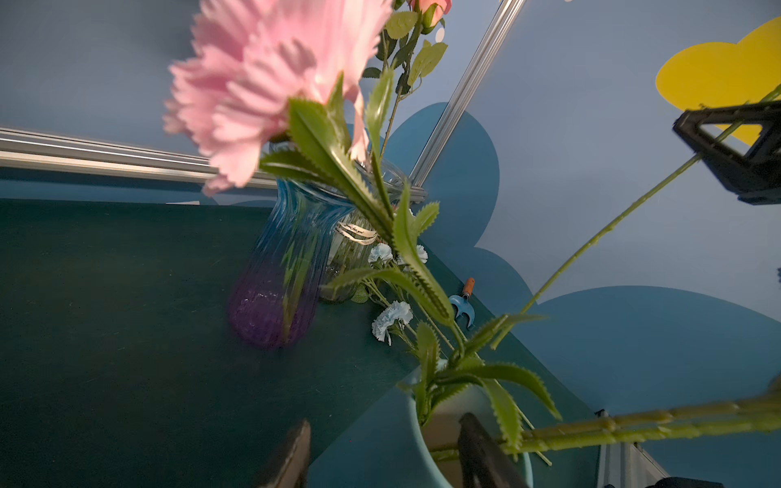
Prompt: Estimate how far the vase at (x=272, y=303) sits to the left or right of the gripper tips.
Options: left 12.4 cm | right 12.4 cm
Response: left 12.4 cm

Prompt: If the end effector travels 40 cm straight along where it's pointed, does it stop short of the vase at (x=272, y=303)?
Options: No | Yes
Response: No

